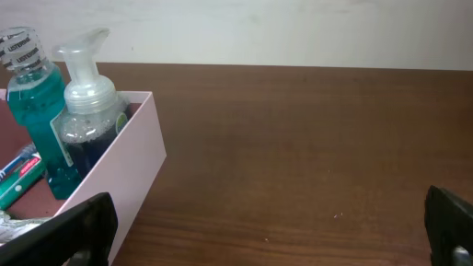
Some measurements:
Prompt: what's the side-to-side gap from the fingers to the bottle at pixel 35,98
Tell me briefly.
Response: Roughly 19.9 centimeters left for the bottle at pixel 35,98.

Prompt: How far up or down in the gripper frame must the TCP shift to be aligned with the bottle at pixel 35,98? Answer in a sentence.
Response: The up/down offset of the bottle at pixel 35,98 from the tool axis, in the gripper's own frame, is 3.8 centimeters down.

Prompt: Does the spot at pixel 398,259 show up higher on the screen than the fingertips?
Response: No.

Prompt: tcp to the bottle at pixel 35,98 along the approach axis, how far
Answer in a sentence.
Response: The bottle at pixel 35,98 is 16.6 centimeters ahead.

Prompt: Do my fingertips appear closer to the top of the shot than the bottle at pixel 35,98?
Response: No.

